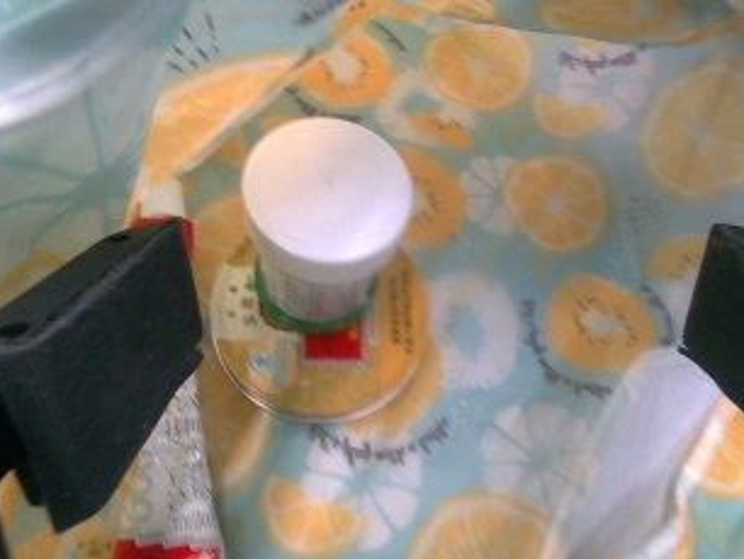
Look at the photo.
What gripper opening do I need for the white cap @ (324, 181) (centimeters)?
around 3.9 cm

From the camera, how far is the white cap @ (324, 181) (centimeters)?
around 12.6 cm

